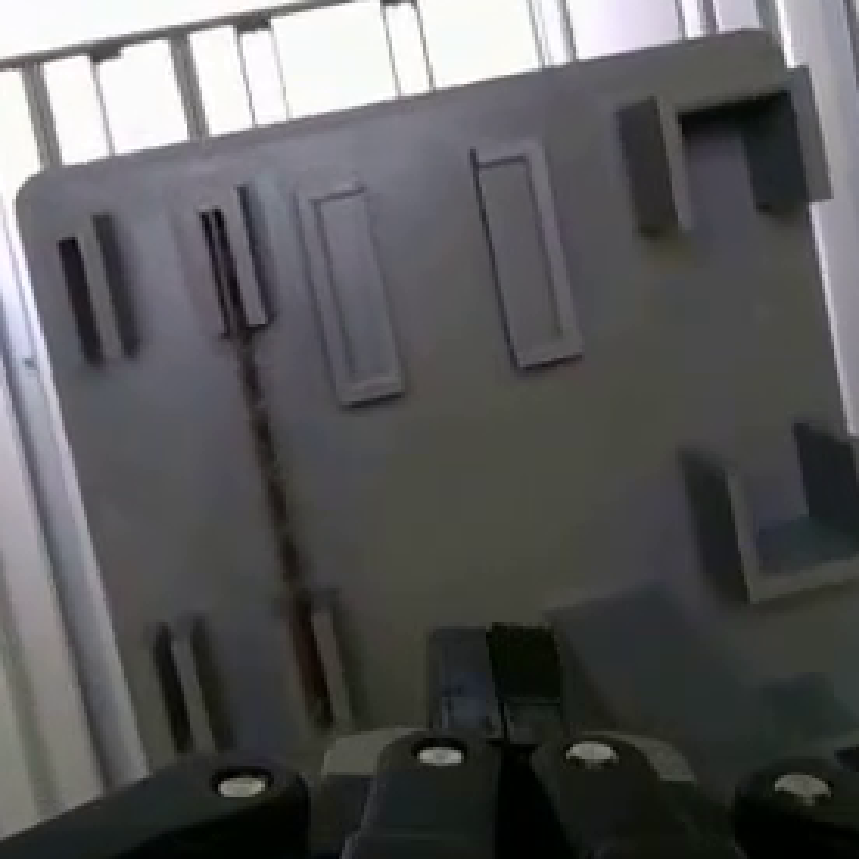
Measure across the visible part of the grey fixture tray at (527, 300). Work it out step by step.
Actual size: about 20.6 cm
Edges: (95, 537), (837, 392)
Size in the image = sqrt((837 - 95)^2 + (537 - 392)^2) = 756 px
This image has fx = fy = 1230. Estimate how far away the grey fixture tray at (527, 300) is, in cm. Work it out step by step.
Depth = focal length * actual size / size in the image = 1230 * 20.6 / 756 = 33.5 cm
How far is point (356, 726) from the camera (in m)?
0.338
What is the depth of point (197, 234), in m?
0.305
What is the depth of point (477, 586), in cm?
33.6
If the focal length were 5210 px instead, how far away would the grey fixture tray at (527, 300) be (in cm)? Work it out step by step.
Depth = focal length * actual size / size in the image = 5210 * 20.6 / 756 = 142.0 cm
